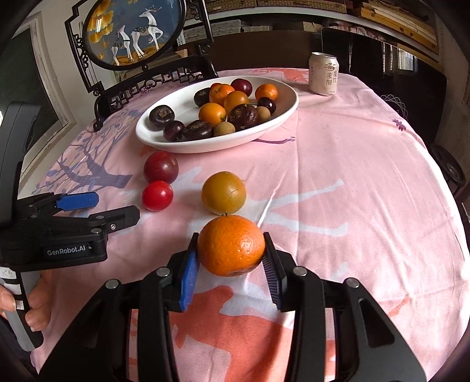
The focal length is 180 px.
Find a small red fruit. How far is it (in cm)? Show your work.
Location: (157, 195)
Opposite edges: (157, 180), (157, 211)
Size in the image = 211 − 180 = 31 px
Physical size ≈ 2.8 cm
Depth = focal length × physical size / size in the image = 180 × 2.8 / 31 = 16.3 cm
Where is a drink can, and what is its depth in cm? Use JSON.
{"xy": [323, 66], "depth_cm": 25.5}
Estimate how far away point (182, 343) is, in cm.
8.9
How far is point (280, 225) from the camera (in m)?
0.140
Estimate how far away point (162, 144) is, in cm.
18.3
